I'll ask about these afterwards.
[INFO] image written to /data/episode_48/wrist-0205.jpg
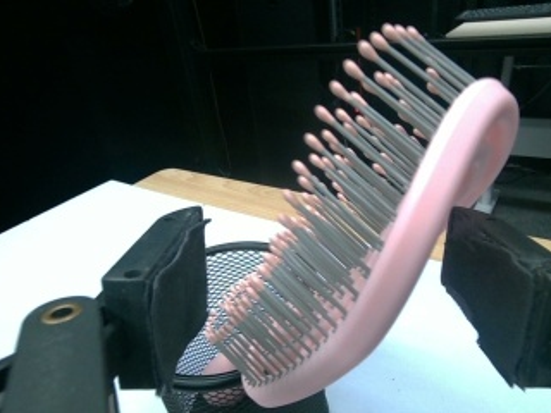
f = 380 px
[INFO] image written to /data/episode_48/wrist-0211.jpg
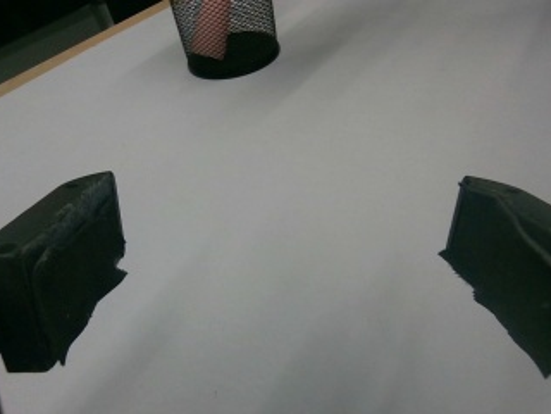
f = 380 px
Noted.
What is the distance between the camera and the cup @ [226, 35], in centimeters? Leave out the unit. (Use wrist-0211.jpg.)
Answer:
30.0
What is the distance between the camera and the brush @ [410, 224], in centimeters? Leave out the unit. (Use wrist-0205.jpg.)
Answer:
5.9
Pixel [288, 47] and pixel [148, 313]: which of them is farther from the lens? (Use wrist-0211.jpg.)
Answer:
pixel [288, 47]
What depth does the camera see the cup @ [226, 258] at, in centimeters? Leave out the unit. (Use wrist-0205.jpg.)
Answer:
20.9
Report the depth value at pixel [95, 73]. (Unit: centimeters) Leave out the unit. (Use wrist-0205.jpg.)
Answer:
119.4
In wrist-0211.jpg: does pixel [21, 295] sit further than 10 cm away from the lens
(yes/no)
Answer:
No.
